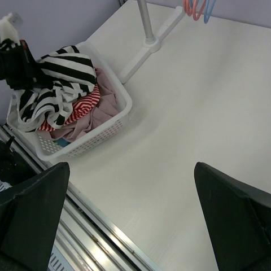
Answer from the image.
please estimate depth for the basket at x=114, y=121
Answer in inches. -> 20.3 inches
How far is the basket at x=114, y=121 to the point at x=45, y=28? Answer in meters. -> 0.524 meters
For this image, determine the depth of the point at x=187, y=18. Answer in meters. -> 0.776 meters
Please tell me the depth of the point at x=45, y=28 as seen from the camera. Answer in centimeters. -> 78.8 centimeters
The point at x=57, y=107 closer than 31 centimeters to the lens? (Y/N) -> N
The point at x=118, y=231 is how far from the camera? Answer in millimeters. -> 490 millimeters
